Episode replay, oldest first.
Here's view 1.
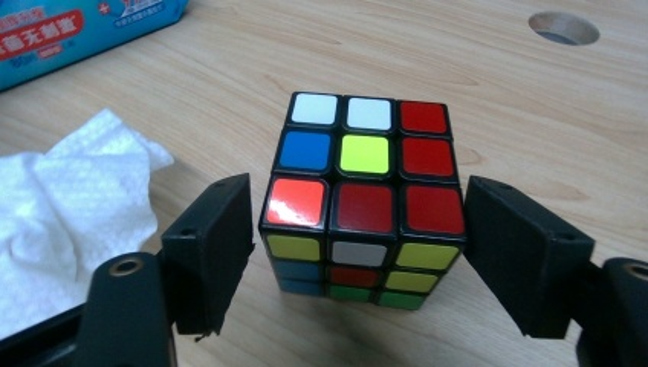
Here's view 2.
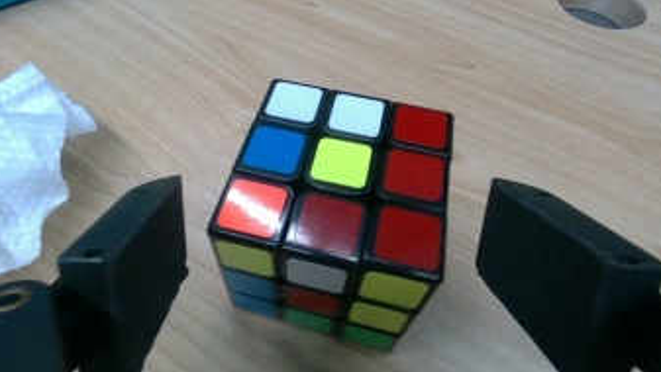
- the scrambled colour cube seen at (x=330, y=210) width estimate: 5 centimeters
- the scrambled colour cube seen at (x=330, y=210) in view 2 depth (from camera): 9 centimeters
